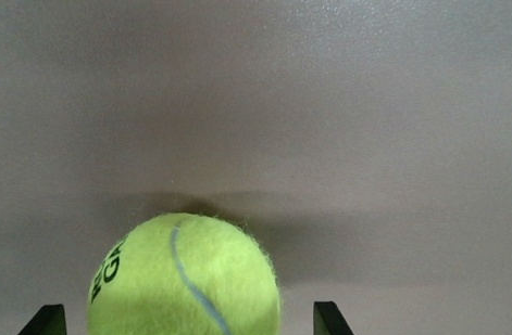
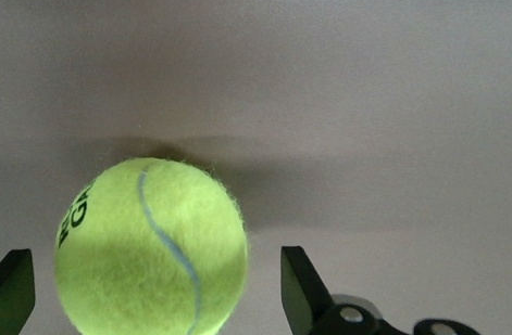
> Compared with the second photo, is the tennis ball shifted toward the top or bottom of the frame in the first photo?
bottom
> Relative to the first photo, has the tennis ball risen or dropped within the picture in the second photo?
risen
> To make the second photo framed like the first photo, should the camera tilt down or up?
up
